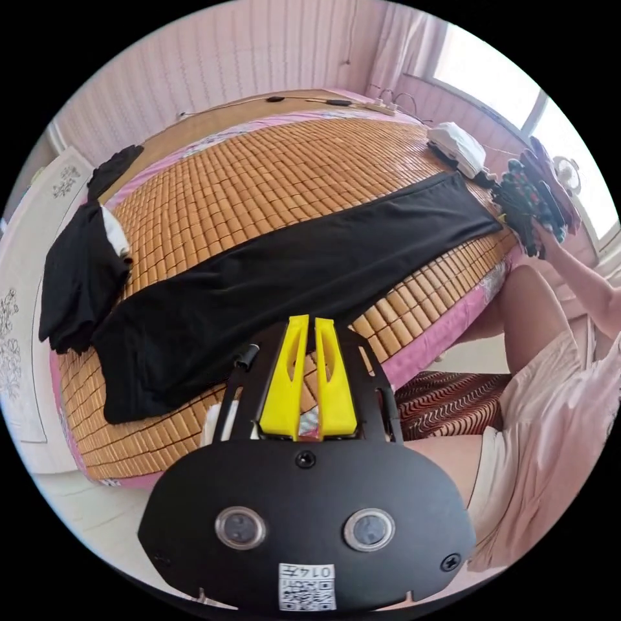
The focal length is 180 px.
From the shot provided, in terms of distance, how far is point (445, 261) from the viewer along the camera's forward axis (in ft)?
0.988

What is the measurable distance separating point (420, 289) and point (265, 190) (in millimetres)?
376

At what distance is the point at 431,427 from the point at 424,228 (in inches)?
15.79

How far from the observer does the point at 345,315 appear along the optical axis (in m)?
0.262

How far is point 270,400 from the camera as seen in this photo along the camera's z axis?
6.9 cm

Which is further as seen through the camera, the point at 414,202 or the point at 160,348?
the point at 414,202

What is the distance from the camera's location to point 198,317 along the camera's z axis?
0.245m

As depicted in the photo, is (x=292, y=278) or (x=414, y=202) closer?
(x=292, y=278)

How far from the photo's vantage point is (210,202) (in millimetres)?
328

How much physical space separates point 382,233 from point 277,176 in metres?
0.284

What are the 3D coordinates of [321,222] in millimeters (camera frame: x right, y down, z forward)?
(17, -171, 308)

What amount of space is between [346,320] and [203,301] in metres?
0.219

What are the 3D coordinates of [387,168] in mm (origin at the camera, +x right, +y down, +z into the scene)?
(214, -416, 385)

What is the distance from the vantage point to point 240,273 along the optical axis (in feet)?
0.877

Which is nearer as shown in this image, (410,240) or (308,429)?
(308,429)

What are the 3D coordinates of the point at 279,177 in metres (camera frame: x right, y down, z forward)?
(-0.077, -0.331, 0.357)

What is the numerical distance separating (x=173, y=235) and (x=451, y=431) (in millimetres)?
678

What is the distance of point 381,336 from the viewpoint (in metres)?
0.256

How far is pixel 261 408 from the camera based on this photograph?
2.56 inches

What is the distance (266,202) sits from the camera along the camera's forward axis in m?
0.329

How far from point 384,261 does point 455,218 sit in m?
0.296
